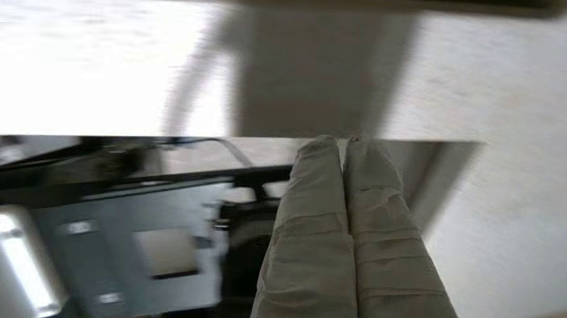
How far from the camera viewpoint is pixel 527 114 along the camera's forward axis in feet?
0.942

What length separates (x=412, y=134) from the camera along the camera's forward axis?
0.962 ft

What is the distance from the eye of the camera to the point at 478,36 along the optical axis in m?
0.255

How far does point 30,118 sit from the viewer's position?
0.869 ft

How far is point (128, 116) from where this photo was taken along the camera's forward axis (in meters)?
0.269

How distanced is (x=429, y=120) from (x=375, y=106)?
0.038 m

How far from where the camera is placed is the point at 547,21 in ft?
0.818

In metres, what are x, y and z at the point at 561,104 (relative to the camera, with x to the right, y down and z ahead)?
(0.184, -0.036, 0.284)

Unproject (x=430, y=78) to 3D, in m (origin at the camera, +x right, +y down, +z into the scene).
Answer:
(0.089, -0.049, 0.264)

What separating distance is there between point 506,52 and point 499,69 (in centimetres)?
1.0

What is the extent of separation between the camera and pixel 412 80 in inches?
10.54

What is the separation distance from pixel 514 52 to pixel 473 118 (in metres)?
0.049

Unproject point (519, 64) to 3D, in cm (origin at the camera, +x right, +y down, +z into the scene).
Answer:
(14.1, -5.6, 25.9)

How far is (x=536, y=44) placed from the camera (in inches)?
10.00

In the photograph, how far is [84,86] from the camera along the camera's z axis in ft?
0.851
